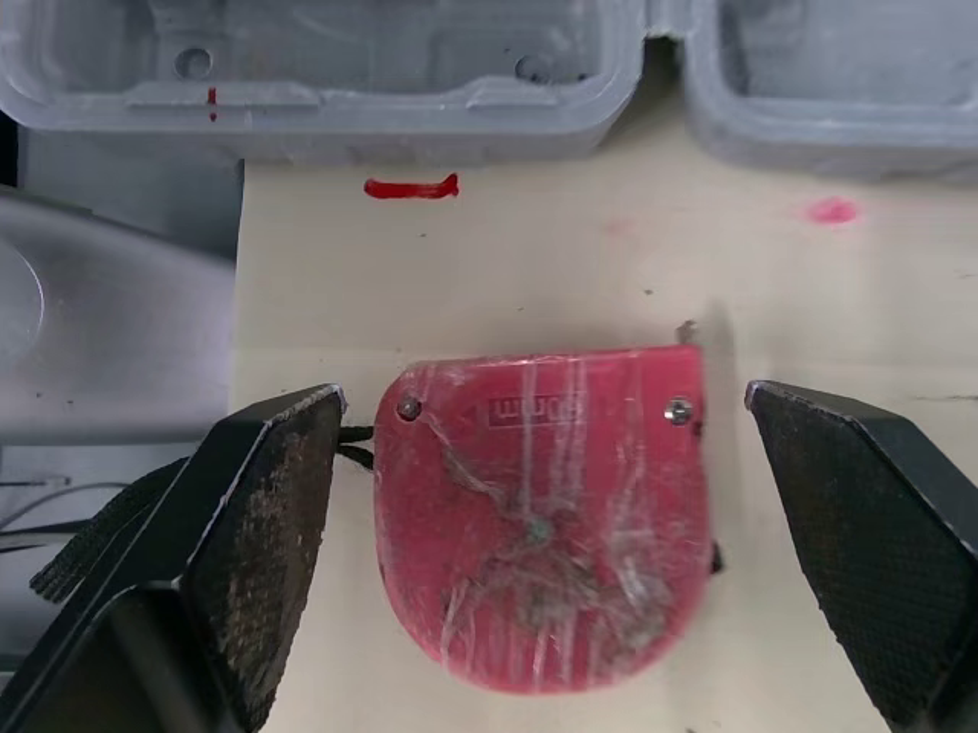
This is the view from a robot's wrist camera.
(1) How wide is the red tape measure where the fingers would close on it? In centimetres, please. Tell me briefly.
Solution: The estimated width of the red tape measure is 5.3 centimeters.
